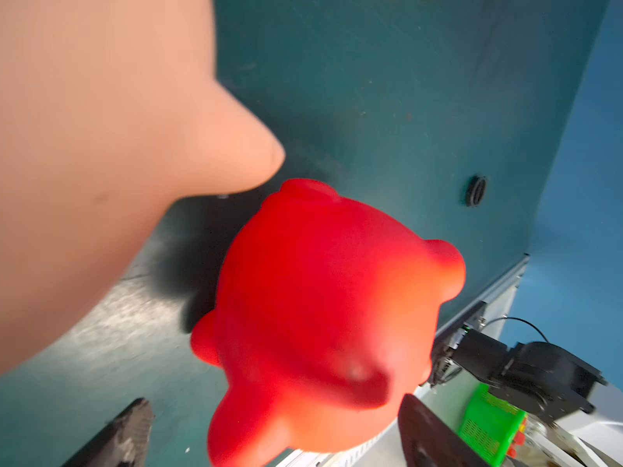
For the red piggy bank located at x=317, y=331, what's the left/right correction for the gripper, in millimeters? 15 millimeters to the right
